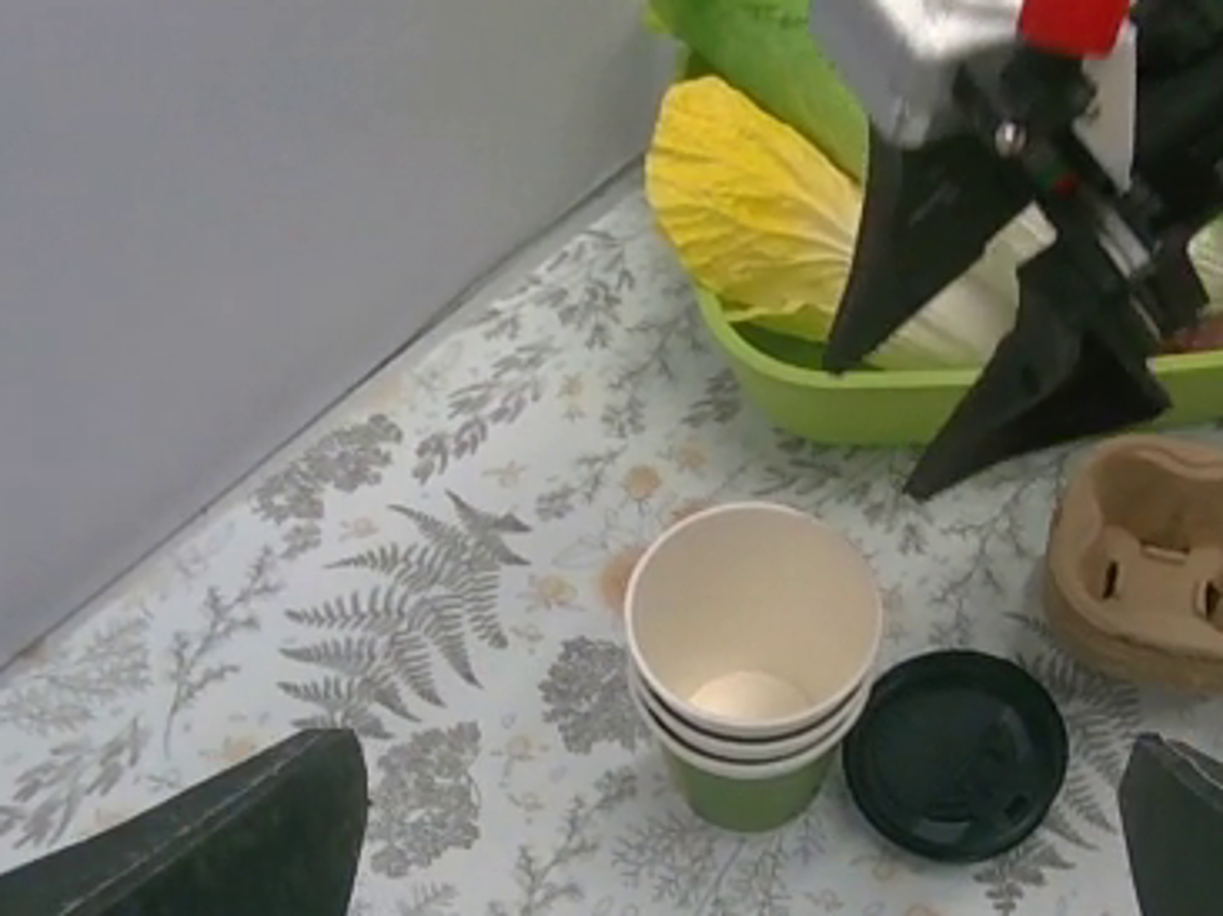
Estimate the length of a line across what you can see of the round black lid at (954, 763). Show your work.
Real size ≈ 9.3 cm
Endpoints: (913, 852), (1004, 658)
Apparent size = √((1004 − 913)² + (852 − 658)²) = 214 px
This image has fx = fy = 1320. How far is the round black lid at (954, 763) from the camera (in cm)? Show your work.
Depth = focal length × real size / apparent size = 1320 × 9.3 / 214 = 57.4 cm
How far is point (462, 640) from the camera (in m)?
0.605
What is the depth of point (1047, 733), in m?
0.553
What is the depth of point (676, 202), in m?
0.582
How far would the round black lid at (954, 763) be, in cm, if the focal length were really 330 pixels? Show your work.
Depth = focal length × real size / apparent size = 330 × 9.3 / 214 = 14.3 cm
